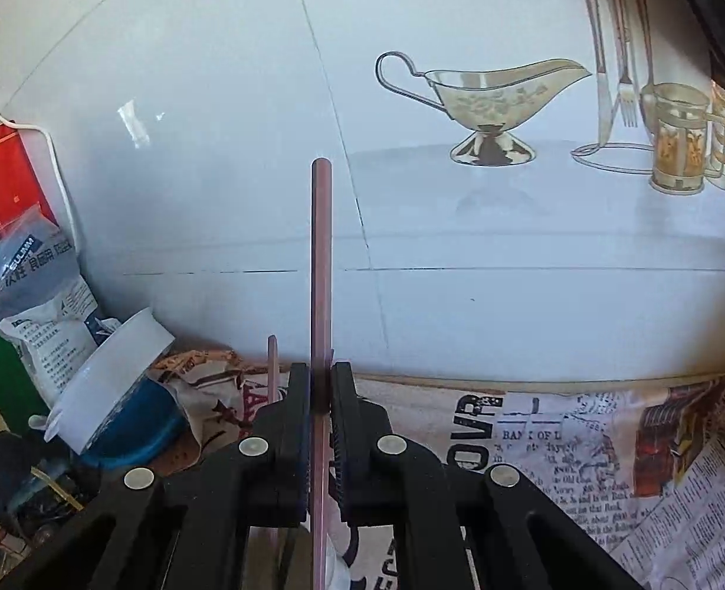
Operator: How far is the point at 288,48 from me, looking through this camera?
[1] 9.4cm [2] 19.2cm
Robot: 2
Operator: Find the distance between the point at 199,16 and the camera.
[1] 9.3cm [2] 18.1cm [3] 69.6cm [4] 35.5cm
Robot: 2
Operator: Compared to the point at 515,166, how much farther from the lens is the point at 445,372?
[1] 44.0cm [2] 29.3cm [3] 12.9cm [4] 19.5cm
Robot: 3
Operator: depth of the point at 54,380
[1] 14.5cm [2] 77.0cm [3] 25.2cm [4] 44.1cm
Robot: 3
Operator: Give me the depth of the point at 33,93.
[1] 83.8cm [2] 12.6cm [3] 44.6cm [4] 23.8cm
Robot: 4
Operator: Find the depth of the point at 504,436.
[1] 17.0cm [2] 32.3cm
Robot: 2
